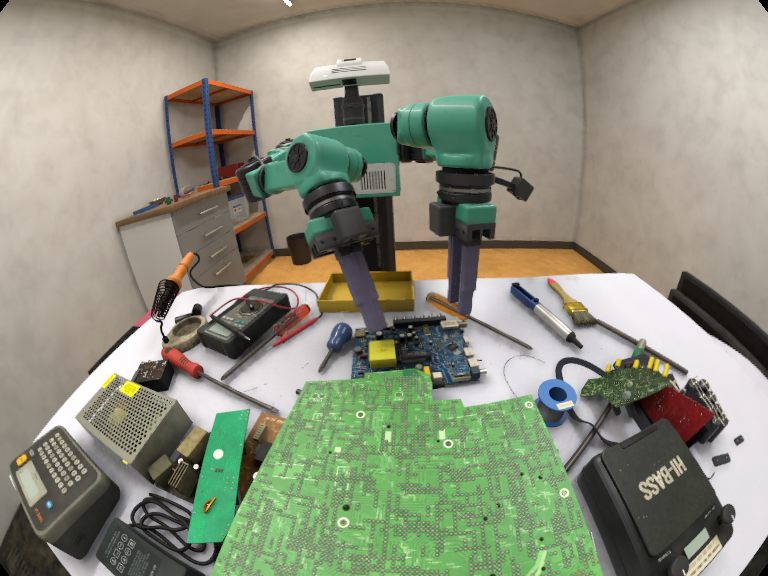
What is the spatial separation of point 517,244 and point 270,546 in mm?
3083

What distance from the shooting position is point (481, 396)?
29.6 centimetres

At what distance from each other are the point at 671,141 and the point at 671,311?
75.39 inches

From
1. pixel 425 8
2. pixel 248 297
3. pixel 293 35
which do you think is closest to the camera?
pixel 248 297

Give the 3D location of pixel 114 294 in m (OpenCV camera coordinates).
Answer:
(-1.742, 0.042, 1.255)

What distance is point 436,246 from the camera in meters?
2.821

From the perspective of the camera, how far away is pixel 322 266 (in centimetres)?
261.3

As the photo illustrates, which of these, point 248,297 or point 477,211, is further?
point 248,297

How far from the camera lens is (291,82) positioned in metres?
2.104

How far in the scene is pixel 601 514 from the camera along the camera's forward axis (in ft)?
0.426

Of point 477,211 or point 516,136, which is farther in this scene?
point 516,136

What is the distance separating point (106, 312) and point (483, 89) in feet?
11.269

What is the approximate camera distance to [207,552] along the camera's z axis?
13.3cm

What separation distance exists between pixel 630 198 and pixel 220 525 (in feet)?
9.331

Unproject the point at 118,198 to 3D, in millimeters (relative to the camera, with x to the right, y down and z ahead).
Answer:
(-1762, -594, 1237)

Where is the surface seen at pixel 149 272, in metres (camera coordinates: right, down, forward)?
(-1.526, -0.101, 1.413)

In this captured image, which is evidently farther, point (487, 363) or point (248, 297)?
point (248, 297)

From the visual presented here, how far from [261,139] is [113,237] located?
5.579 ft

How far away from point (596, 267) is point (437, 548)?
9.895 ft

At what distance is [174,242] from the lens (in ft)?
4.301

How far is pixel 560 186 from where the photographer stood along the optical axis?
2.432 metres

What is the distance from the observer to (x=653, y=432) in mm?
159

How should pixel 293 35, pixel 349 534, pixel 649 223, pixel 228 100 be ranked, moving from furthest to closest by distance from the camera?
1. pixel 228 100
2. pixel 293 35
3. pixel 649 223
4. pixel 349 534
